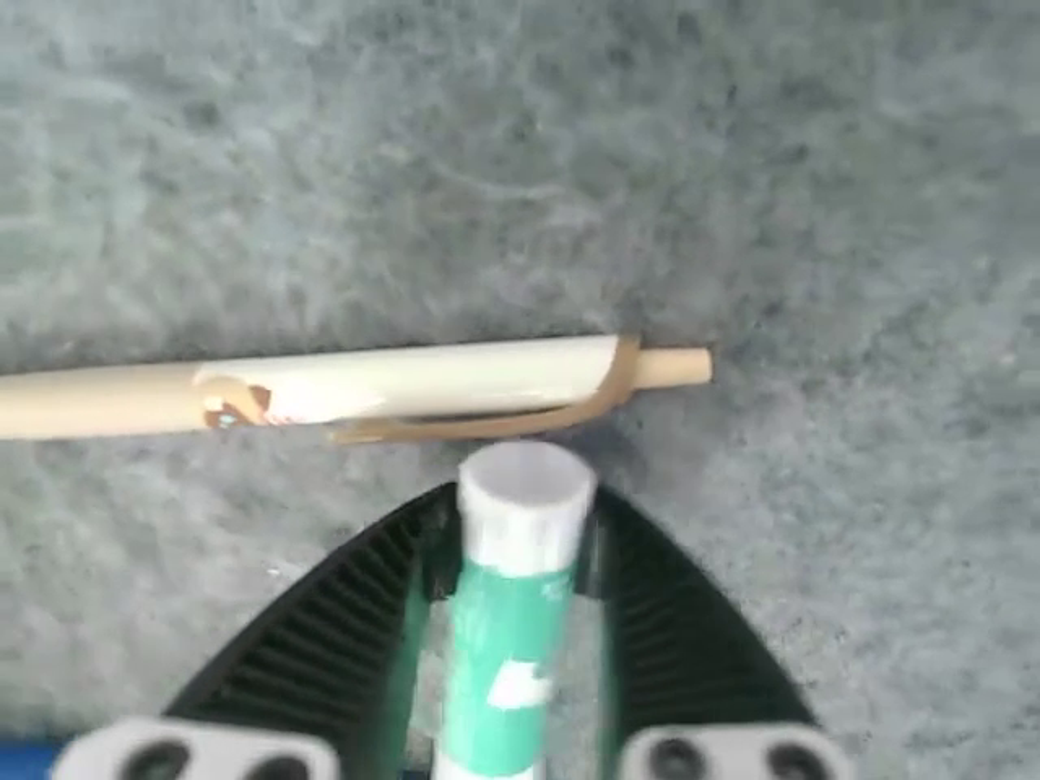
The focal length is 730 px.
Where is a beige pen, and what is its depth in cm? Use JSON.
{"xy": [324, 392], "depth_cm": 11.0}
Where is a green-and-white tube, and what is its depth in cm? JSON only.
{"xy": [506, 652], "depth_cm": 11.7}
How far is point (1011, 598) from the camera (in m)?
0.131
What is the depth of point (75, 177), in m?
0.110
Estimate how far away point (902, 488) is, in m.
0.124
